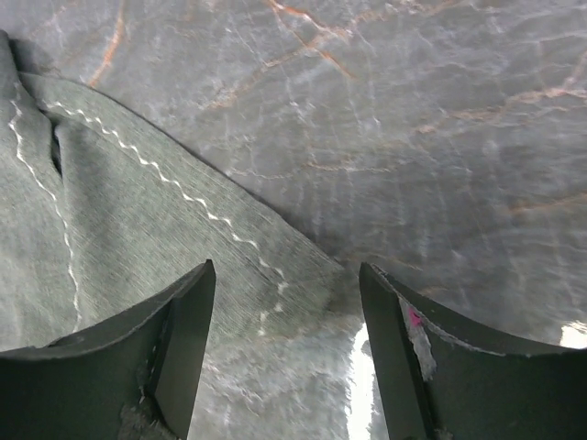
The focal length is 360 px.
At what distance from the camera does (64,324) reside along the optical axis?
25.6 centimetres

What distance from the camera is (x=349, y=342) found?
15.7 centimetres

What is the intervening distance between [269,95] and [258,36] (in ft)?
0.107

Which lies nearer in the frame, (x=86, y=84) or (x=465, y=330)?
(x=465, y=330)

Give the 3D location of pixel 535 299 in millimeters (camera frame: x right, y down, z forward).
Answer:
(85, 27, 124)

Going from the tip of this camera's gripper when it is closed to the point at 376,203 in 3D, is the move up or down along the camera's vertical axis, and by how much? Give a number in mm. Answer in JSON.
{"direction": "up", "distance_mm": 28}

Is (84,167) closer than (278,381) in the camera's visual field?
No

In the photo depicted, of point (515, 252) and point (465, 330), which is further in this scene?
point (515, 252)

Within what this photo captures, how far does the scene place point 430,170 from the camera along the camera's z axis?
5.58 inches

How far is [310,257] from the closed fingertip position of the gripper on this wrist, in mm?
19

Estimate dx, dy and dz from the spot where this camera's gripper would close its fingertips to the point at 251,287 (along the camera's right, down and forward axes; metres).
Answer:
(-0.018, 0.012, 0.031)

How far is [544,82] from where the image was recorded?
12.4 centimetres

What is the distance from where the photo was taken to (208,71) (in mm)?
198

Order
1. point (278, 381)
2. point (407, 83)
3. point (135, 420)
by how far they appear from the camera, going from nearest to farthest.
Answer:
point (135, 420), point (407, 83), point (278, 381)

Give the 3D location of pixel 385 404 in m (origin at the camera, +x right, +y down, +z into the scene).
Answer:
(0.030, 0.058, 0.112)

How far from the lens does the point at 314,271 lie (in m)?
0.163

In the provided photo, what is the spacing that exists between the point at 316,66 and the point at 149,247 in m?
0.143

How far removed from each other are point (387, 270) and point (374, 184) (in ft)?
0.120

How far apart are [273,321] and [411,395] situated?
94 millimetres

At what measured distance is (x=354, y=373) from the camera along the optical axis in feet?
0.511

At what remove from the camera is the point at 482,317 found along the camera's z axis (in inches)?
5.21

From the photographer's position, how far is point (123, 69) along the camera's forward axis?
233 millimetres

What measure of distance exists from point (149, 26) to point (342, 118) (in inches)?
5.85

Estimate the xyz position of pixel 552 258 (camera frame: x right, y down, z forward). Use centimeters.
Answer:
(9.0, 1.3, 12.2)

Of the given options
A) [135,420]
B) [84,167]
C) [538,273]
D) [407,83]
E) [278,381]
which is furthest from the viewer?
[84,167]

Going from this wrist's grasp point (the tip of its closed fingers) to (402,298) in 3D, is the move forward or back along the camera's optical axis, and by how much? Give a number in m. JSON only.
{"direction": "back", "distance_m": 0.047}

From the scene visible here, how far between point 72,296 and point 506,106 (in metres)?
0.286
